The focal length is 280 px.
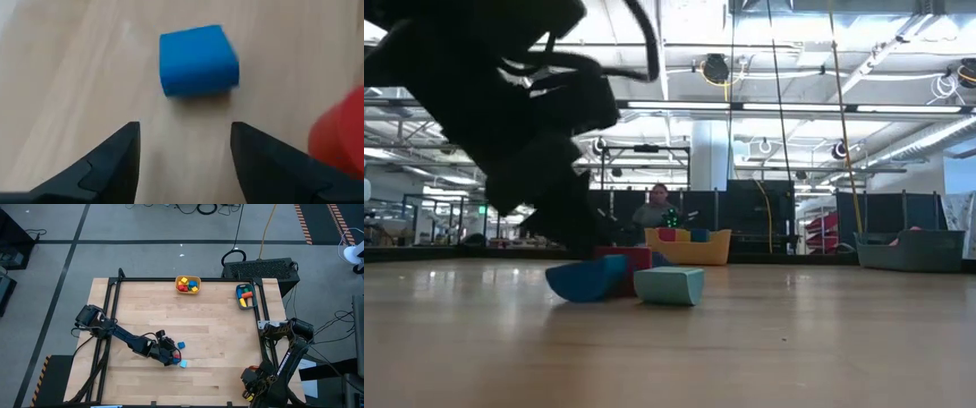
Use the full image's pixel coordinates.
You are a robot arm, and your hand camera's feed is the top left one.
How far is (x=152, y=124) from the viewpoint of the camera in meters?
0.131

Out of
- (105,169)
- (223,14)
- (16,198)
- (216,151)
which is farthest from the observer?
(223,14)

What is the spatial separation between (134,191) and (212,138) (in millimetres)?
45

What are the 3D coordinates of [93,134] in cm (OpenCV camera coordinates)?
(-4.2, 1.5, 13.1)

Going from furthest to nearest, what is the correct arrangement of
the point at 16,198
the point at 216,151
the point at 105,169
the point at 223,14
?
1. the point at 223,14
2. the point at 216,151
3. the point at 105,169
4. the point at 16,198

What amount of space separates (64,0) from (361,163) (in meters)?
0.164

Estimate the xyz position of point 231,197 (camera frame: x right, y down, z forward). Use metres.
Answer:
(0.020, 0.039, 0.119)

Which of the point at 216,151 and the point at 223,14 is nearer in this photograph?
the point at 216,151

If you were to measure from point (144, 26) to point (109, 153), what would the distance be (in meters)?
0.092

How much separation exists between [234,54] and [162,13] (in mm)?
56

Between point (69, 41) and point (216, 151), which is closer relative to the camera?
point (216, 151)

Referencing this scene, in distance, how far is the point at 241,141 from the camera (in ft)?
0.306

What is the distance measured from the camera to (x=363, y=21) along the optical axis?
14.2 centimetres

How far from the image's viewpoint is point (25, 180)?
12.6 cm

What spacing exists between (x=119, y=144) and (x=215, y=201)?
55 mm

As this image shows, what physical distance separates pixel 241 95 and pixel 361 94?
0.157 ft

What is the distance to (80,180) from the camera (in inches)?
2.46

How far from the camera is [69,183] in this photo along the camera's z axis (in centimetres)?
6.0

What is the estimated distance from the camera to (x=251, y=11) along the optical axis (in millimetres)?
149

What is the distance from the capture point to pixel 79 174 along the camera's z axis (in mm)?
65

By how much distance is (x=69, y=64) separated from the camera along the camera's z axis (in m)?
0.145

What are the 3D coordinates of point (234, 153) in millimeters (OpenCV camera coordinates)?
(18, 18, 101)
